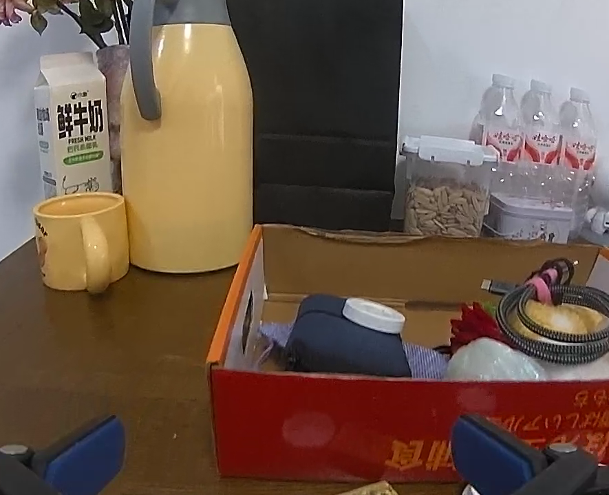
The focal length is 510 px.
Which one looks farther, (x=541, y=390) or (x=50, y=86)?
(x=50, y=86)

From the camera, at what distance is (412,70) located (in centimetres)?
68.9

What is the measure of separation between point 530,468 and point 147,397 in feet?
0.887

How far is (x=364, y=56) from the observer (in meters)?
0.578

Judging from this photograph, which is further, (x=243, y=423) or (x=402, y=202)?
(x=402, y=202)

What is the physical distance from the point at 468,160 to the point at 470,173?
2.5cm

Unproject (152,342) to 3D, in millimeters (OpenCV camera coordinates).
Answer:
(-118, 73, 383)

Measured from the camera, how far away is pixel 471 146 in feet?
2.060

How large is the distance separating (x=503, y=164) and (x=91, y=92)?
0.542 meters

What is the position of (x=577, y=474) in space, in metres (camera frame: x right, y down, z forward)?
(0.052, 0.041, 0.080)

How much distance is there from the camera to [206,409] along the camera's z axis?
1.005 ft

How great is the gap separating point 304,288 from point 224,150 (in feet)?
0.521

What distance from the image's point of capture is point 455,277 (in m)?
0.448

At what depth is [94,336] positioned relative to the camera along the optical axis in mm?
386

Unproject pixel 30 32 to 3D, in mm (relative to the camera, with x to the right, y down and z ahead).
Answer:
(-418, -344, 666)

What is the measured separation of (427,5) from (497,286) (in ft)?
1.556

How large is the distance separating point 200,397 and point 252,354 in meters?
0.048

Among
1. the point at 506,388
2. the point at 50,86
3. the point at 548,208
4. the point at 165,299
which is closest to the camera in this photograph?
the point at 506,388

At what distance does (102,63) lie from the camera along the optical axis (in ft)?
1.875

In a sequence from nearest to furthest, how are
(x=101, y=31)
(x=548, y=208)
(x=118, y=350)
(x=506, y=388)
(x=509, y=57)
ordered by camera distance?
(x=506, y=388)
(x=118, y=350)
(x=101, y=31)
(x=548, y=208)
(x=509, y=57)

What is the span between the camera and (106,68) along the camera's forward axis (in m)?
0.570

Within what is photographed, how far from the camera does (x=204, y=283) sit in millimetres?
491

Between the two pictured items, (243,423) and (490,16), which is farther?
(490,16)
